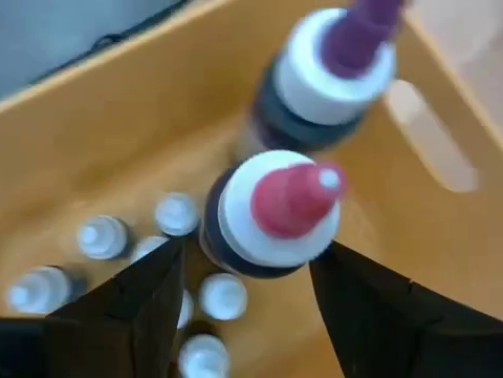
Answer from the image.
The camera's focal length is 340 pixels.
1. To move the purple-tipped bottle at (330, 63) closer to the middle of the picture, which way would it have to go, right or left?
left
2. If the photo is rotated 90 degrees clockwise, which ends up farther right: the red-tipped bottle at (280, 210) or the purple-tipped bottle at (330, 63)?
the purple-tipped bottle
